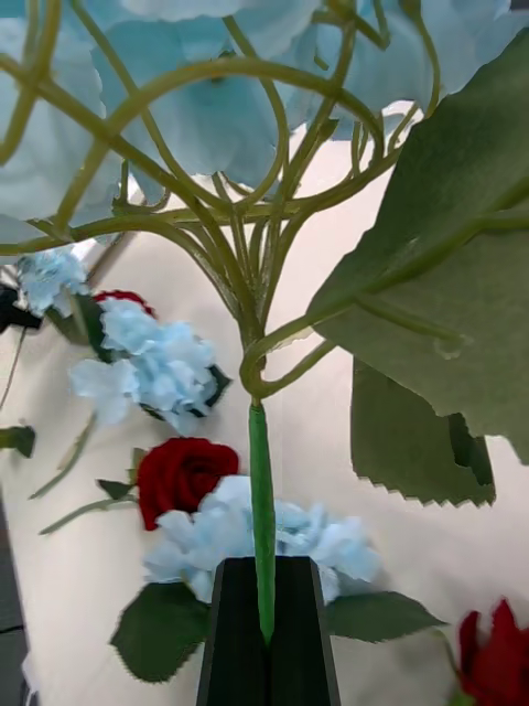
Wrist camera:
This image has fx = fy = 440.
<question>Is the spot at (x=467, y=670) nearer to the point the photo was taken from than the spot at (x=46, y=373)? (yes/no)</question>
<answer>yes</answer>
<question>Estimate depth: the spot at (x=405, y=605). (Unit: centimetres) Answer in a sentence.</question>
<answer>From where the picture was taken, the spot at (x=405, y=605) is about 24.6 centimetres away.</answer>
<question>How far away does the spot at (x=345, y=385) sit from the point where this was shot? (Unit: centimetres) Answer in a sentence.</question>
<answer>The camera's distance to the spot at (x=345, y=385) comes out to 37.1 centimetres.</answer>
